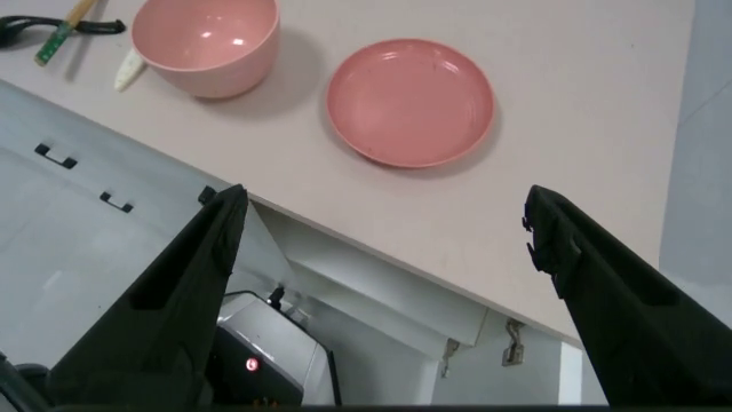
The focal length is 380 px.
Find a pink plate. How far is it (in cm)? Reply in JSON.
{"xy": [411, 102], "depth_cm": 39.2}
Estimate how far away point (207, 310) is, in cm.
9.5
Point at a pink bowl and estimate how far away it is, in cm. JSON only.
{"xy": [206, 42], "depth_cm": 41.9}
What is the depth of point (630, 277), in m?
0.085
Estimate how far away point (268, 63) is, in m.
0.374
